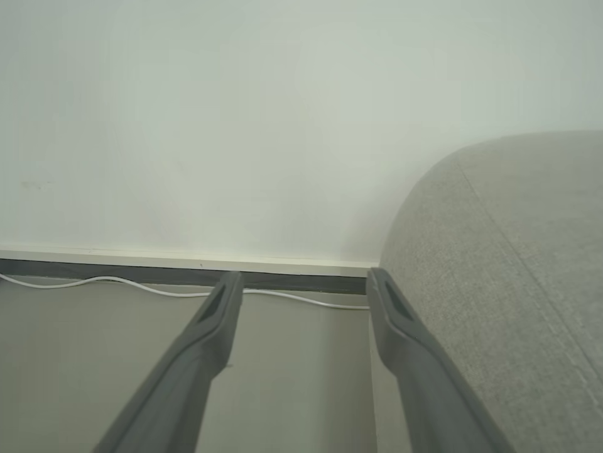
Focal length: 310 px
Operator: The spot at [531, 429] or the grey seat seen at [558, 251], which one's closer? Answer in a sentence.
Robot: Between the grey seat seen at [558, 251] and the spot at [531, 429], the one that comes first in depth is the spot at [531, 429].
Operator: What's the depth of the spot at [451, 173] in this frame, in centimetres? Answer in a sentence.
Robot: The depth of the spot at [451, 173] is 23.8 centimetres.
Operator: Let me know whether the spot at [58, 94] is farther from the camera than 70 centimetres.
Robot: Nope
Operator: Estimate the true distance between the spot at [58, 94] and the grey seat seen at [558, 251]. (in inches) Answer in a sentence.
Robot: A straight line from the spot at [58, 94] to the grey seat seen at [558, 251] would be 21.9 inches long.
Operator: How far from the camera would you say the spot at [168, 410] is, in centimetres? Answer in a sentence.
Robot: The spot at [168, 410] is at a depth of 6.0 centimetres.
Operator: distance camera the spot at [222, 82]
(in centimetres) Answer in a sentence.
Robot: Seen from the camera, the spot at [222, 82] lies at a depth of 39.2 centimetres.
